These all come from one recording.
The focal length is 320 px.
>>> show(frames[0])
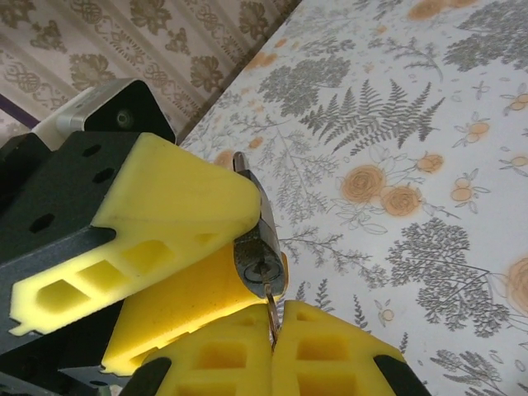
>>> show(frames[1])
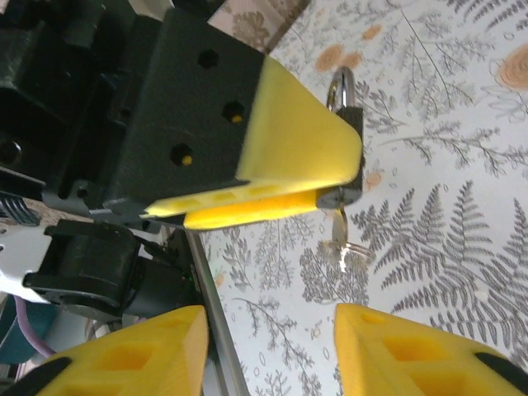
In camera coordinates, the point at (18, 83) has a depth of 72 millimetres.
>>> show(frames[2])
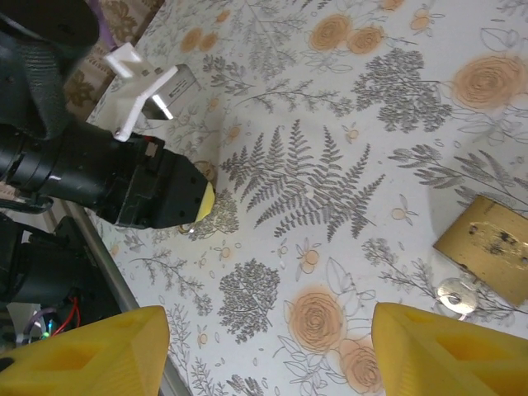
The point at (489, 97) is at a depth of 205 millimetres.
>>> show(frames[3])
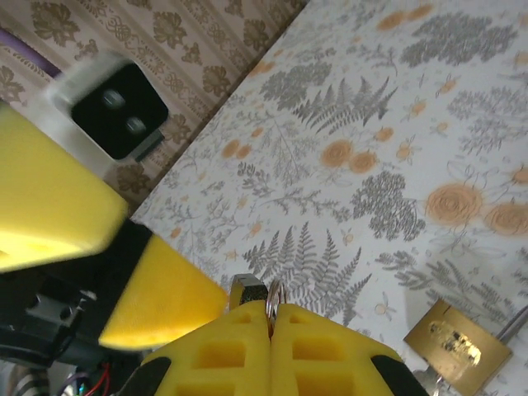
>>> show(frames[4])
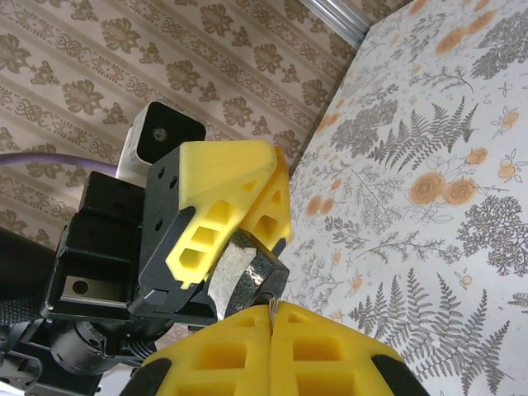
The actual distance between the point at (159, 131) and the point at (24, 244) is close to 104 millimetres.
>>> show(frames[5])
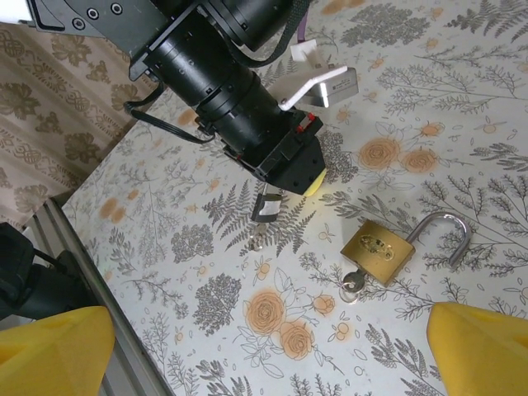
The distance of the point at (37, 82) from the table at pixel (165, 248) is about 446 millimetres.
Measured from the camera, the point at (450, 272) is 244 millimetres away.
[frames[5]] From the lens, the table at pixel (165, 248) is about 412 millimetres away.
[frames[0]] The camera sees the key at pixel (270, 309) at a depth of 85 millimetres.
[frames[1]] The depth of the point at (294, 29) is 482 millimetres.
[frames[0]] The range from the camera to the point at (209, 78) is 623 millimetres.
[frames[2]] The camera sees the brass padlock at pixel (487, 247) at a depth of 166 millimetres.
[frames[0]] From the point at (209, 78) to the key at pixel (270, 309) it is 608 millimetres.
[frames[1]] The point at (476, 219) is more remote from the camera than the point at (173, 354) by 136 millimetres.
